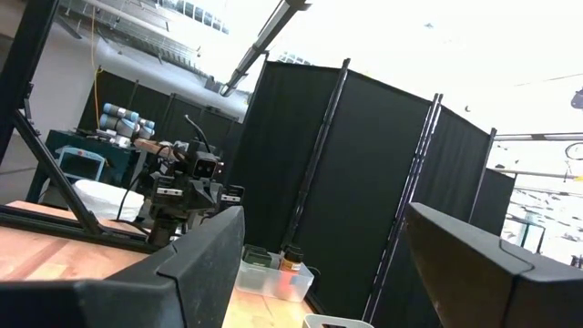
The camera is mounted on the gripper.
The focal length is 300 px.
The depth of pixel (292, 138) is 159.3 centimeters.
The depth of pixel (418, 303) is 168.0 centimeters.
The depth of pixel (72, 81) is 397.8 centimeters.
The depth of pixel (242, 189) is 67.6 centimeters.
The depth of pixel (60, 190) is 62.5 centimeters.
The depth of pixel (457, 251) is 7.5 centimeters.
